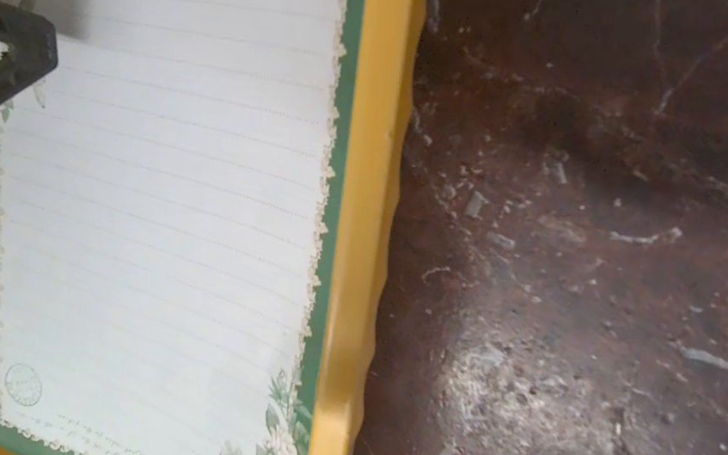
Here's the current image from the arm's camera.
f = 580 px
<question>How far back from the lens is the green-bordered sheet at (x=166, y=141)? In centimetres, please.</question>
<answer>about 19.4 centimetres</answer>
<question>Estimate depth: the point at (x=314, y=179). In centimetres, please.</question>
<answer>about 17.5 centimetres</answer>
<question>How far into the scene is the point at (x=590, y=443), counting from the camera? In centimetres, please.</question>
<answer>about 17.5 centimetres</answer>
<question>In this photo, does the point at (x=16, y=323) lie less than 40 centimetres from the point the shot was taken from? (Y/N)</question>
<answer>Y</answer>
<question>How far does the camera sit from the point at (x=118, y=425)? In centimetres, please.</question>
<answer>about 23.4 centimetres</answer>
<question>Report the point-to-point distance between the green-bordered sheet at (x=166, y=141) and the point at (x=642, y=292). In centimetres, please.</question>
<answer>about 15.1 centimetres</answer>
